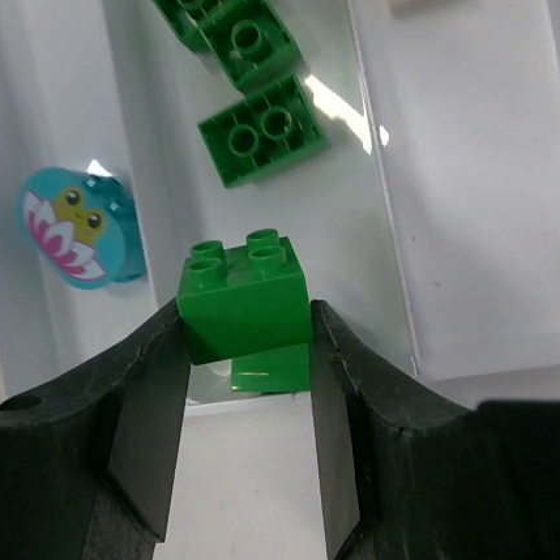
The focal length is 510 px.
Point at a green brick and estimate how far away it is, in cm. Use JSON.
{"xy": [242, 295], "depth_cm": 13.1}
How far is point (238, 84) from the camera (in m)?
0.217
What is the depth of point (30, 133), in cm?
27.0
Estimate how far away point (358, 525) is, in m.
0.066
